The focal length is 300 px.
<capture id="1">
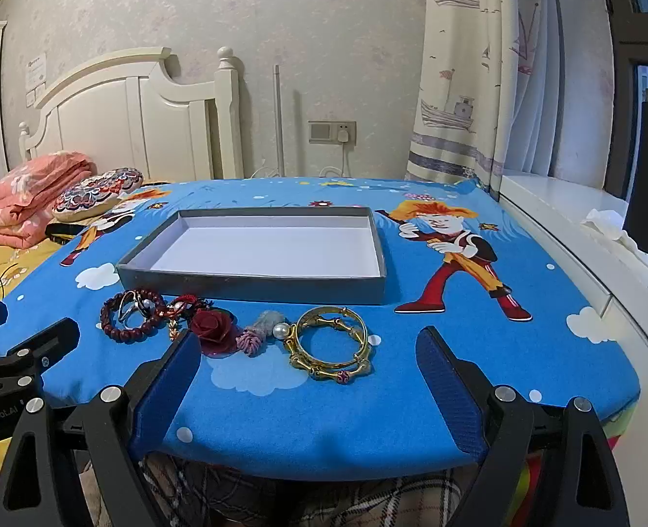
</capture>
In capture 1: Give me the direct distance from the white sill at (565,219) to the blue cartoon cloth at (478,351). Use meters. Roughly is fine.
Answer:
0.26m
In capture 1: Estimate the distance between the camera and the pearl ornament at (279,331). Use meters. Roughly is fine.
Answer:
0.24m
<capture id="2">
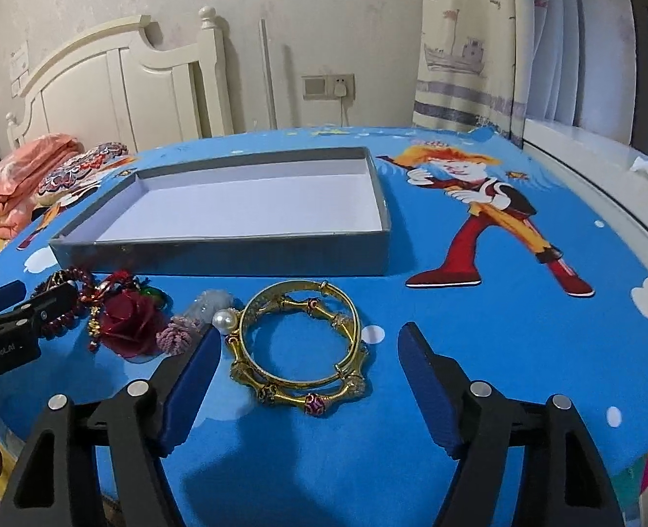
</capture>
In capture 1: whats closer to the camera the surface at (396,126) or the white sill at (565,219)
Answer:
the white sill at (565,219)
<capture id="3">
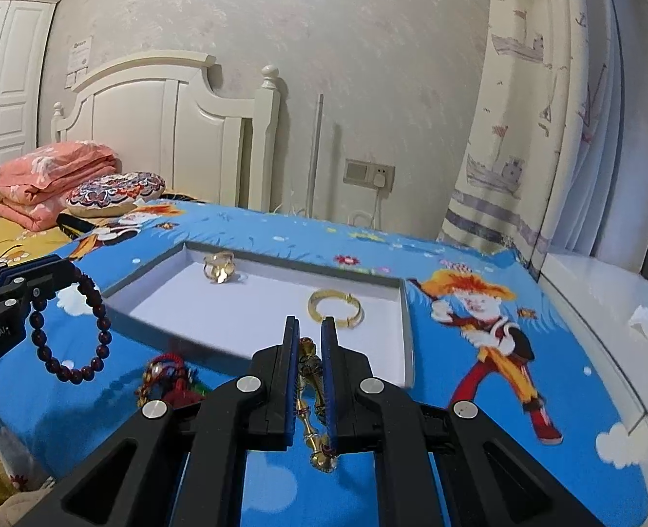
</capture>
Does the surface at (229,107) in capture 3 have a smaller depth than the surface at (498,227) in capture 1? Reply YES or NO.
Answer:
NO
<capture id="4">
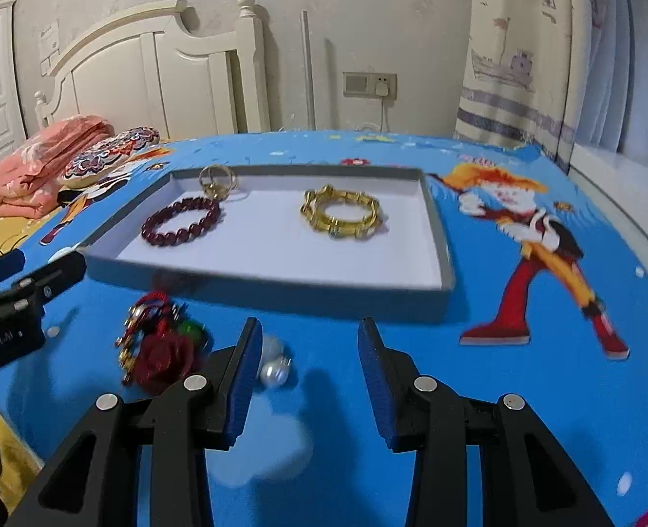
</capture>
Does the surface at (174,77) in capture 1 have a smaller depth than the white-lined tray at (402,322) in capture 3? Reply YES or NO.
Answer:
NO
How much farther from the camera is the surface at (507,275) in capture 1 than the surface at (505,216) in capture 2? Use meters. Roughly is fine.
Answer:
0.08m
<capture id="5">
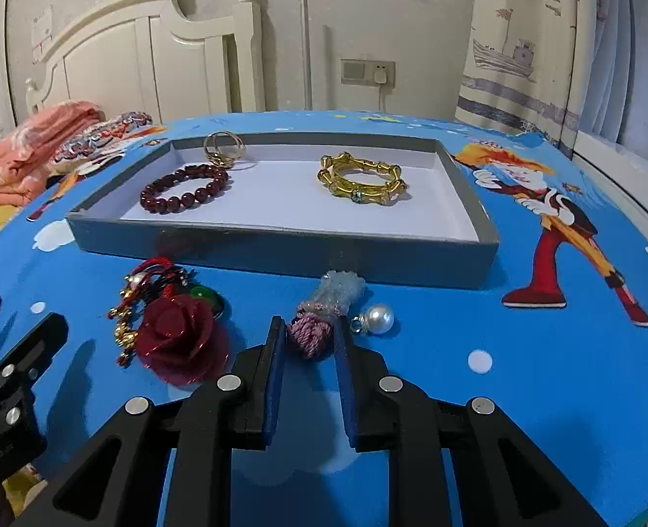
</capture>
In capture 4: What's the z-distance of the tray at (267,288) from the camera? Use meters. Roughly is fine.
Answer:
0.17m
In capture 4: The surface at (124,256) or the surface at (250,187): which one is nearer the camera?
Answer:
the surface at (124,256)
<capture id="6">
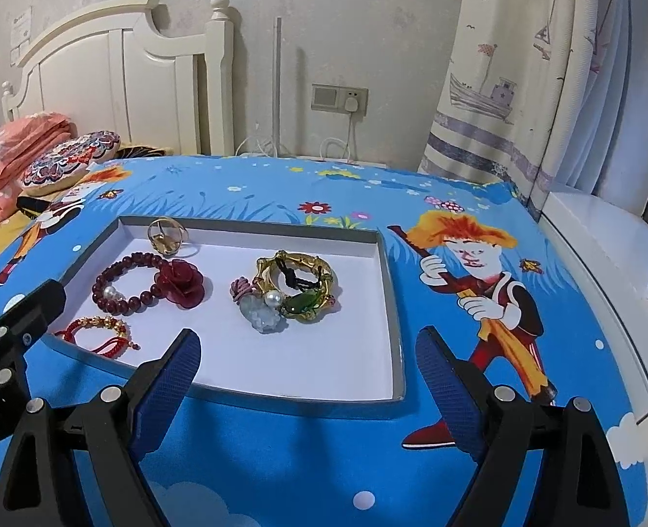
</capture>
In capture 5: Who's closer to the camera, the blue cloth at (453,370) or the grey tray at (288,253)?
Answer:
the blue cloth
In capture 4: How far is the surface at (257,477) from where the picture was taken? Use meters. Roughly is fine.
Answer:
0.11m
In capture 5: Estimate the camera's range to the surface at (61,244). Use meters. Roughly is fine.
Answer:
0.19m
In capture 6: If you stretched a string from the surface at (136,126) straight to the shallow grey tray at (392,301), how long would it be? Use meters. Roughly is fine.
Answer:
1.16m
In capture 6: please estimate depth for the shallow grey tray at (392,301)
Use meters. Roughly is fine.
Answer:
0.22m
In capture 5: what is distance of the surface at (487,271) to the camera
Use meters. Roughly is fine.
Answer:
0.14m
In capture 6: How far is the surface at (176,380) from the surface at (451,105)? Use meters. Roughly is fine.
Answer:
0.72m
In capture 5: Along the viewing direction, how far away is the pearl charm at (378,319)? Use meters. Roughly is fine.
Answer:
0.13m
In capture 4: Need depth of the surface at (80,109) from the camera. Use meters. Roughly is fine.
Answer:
0.99m
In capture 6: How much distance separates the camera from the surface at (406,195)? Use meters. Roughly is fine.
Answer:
0.43m
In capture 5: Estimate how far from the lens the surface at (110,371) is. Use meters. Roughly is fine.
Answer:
0.11m
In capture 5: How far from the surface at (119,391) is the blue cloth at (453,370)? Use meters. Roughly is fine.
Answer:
0.15m
